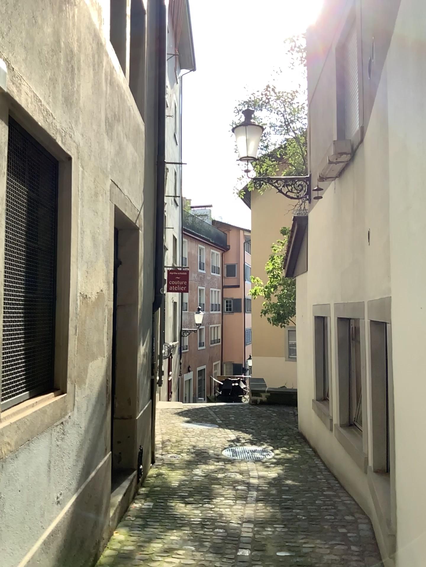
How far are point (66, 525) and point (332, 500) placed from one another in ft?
8.70

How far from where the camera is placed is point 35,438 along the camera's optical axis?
83.4 inches

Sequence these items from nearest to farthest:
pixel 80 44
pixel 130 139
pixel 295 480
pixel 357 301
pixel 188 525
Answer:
1. pixel 80 44
2. pixel 188 525
3. pixel 357 301
4. pixel 130 139
5. pixel 295 480

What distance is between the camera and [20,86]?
1955 mm

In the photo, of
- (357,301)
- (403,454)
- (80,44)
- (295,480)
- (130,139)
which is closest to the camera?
(403,454)

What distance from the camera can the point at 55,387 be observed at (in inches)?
98.7

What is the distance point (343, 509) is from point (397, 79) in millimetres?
3463

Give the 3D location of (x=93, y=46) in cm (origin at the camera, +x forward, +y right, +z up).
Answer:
(321, -82, 160)

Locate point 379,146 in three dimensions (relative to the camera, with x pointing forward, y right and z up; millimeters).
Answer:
(3156, 1103, 906)

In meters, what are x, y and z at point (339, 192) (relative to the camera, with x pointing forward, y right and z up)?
(4.96, 1.31, 0.93)

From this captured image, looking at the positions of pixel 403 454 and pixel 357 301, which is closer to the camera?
pixel 403 454

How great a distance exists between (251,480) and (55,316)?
10.6 ft

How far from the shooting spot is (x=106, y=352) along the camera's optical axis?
3.37 metres

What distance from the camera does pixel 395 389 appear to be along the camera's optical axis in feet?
7.47

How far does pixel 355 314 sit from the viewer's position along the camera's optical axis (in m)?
4.17

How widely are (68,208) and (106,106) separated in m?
1.26

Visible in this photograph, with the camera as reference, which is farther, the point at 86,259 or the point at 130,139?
the point at 130,139

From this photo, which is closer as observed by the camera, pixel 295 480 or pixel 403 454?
pixel 403 454

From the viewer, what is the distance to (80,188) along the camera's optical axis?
2.81 m

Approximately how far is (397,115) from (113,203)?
226 cm

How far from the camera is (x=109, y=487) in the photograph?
357cm

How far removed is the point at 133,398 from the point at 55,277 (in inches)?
96.1

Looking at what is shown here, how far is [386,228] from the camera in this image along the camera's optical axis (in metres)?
2.83
